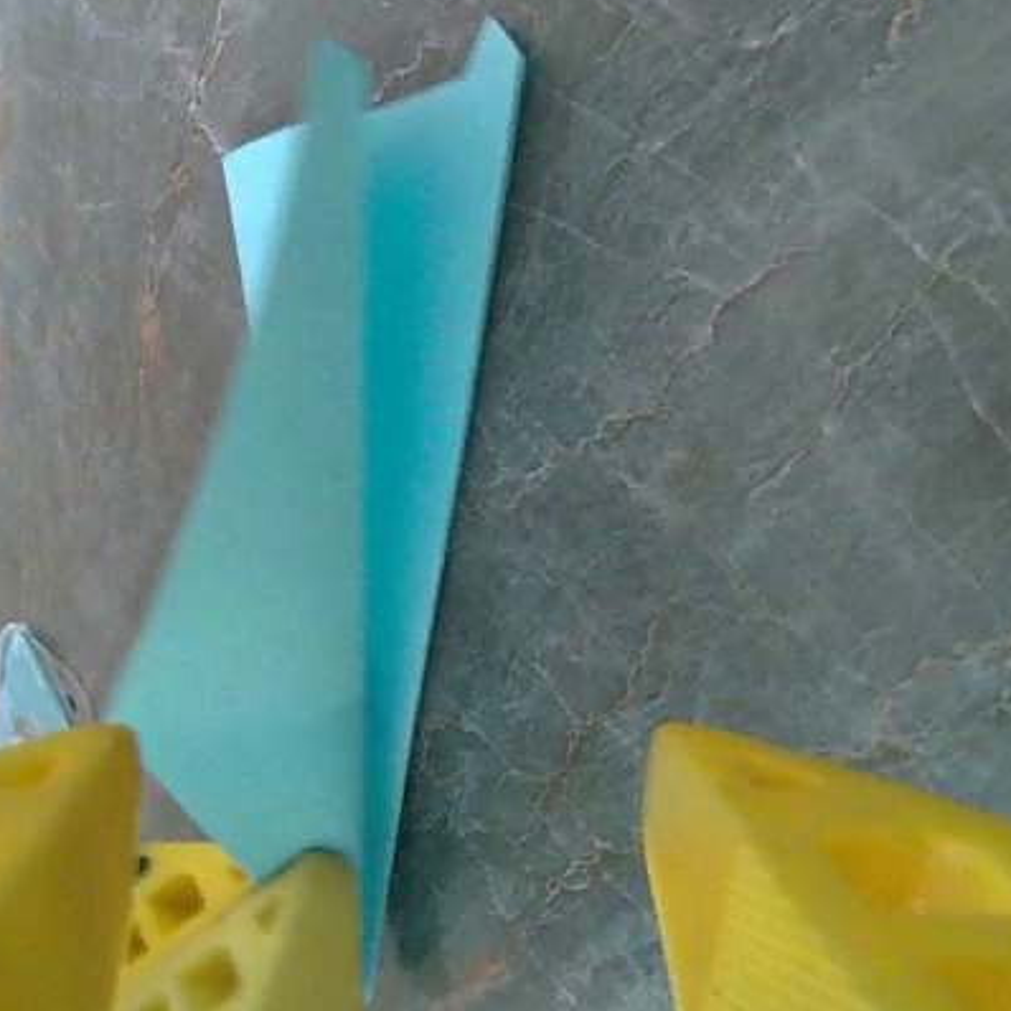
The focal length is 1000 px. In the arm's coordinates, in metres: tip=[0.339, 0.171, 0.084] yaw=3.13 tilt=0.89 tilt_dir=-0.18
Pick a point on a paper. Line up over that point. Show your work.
Paper: pixel (425, 217)
Going straight down, the gripper lands at: (780, 559)
Offset right in the picture ≈ -0.067 m
Offset up in the picture ≈ 0.039 m
Picture right, in the arm's axes = (cos(yaw), sin(yaw)) = (cos(3.13), sin(3.13)) = (-1.000, 0.012)
Picture up, in the arm's axes = (-sin(yaw), cos(yaw)) = (-0.012, -1.000)
Move = offset right · picture right + offset up · picture up = -0.067 · (-1.000, 0.012) + 0.039 · (-0.012, -1.000) = (0.067, -0.040) m
Target = tip + move = (0.339, 0.171) + (0.067, -0.040) = (0.406, 0.131) m
Length of the move = √(0.067² + (-0.040)²) = 0.078 m
Lined up before the move (within 0.02 m)? 0.078 ≥ 0.02, so no
